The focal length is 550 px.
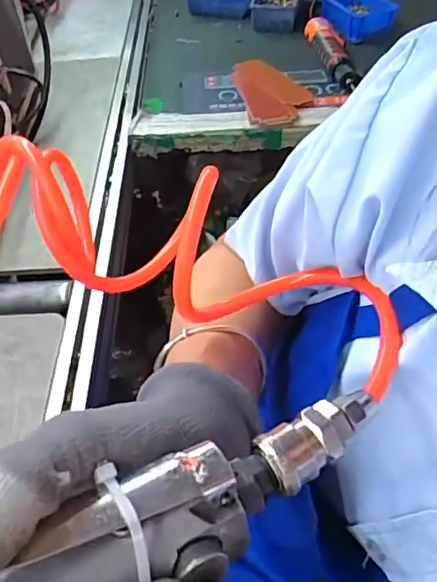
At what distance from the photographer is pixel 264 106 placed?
85.9 cm

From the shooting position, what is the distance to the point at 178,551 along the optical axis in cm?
18.3

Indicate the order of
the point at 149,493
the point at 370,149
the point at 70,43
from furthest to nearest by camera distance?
the point at 70,43
the point at 370,149
the point at 149,493

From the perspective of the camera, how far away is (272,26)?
1053 millimetres

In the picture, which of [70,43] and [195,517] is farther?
[70,43]

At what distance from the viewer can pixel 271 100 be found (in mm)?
872

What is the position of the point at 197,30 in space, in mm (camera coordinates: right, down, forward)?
(-42, -533, 1082)

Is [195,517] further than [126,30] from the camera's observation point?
No

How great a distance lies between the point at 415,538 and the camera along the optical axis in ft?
0.82

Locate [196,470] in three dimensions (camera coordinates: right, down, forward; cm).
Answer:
(-0.7, 5.9, 18.8)

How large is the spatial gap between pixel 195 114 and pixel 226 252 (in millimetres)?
548

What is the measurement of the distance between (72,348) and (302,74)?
2.079 feet

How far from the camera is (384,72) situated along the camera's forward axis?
0.784 feet

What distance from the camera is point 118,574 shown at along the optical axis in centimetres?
17.6

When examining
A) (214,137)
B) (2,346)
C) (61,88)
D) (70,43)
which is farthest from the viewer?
(70,43)

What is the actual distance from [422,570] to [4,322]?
512 mm

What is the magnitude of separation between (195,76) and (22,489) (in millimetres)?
917

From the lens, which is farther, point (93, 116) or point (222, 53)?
point (222, 53)

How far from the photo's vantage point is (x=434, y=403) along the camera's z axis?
0.815 ft

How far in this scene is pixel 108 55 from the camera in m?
1.09

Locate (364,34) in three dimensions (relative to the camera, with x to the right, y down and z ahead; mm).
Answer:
(272, -476, 991)

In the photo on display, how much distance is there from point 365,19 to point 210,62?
296mm

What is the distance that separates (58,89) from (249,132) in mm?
398
